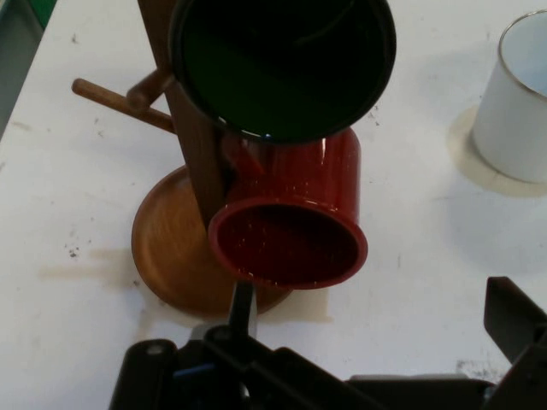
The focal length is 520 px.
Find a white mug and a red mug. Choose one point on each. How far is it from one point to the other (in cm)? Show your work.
White mug: at (516, 111), depth ≈ 38.9 cm
Red mug: at (295, 219), depth ≈ 38.2 cm
Gap in the image plane ≈ 18.4 cm
Depth gap = 38.9 − 38.2 = 0.7 cm
Straight-line distance = √(gap in the image plane² + depth gap²) = √(18.4² + 0.7²) = 18.4 cm
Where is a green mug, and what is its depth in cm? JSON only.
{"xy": [282, 63], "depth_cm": 26.4}
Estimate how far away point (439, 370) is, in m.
0.358
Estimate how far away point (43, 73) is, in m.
0.547
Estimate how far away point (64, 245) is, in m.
0.429
